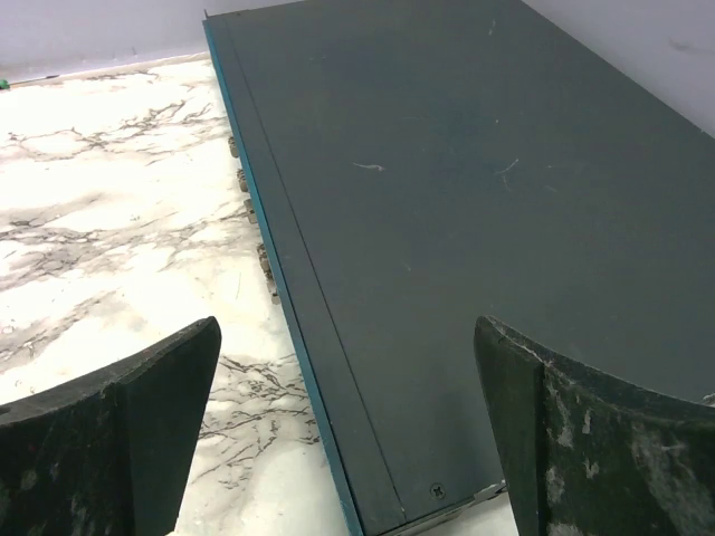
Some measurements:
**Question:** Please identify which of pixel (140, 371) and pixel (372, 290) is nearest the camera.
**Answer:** pixel (140, 371)

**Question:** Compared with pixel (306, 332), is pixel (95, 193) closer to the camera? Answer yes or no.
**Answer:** no

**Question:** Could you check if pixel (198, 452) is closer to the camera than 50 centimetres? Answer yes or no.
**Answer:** yes

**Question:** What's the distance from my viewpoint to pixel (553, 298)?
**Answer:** around 21.0 centimetres

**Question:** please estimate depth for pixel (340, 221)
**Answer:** around 24.3 centimetres

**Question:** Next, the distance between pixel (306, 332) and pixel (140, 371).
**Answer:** around 10.7 centimetres

